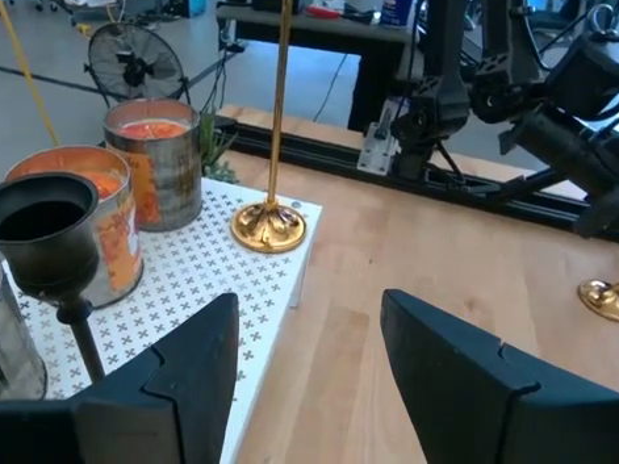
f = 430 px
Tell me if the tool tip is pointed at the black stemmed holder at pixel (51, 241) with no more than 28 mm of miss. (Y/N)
N

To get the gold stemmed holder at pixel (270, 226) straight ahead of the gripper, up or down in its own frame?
down

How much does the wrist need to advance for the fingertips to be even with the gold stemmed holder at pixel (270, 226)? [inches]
9.4

